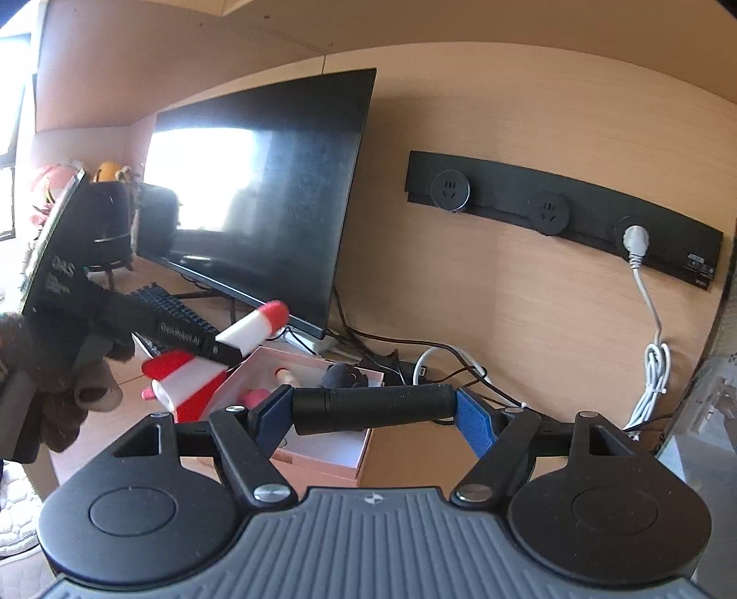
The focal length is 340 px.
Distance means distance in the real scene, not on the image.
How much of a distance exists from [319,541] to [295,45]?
704 mm

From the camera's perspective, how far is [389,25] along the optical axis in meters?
0.38

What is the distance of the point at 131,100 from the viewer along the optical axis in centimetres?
76.2

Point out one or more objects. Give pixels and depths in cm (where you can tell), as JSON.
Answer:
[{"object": "rocket", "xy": [249, 332]}, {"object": "box", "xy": [341, 461]}, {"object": "black cylinder", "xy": [373, 408], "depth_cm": 13.1}]

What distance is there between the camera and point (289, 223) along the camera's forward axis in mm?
524

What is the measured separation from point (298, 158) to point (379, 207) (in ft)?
0.53

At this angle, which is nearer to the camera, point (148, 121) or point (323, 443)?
point (323, 443)

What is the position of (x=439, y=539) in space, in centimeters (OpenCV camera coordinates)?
(1.0, 3.5, 4.4)

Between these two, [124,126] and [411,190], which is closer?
[411,190]

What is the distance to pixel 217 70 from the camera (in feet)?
1.97

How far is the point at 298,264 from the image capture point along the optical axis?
52.4 centimetres

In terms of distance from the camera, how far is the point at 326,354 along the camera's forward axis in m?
0.64

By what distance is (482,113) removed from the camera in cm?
43.1

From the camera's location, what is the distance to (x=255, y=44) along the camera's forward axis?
46.7 cm

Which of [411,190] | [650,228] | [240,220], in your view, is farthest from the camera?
[240,220]

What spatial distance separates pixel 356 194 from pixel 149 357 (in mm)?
480

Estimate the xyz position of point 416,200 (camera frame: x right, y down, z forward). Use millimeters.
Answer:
(66, -181, 531)

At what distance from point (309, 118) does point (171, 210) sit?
0.46 metres
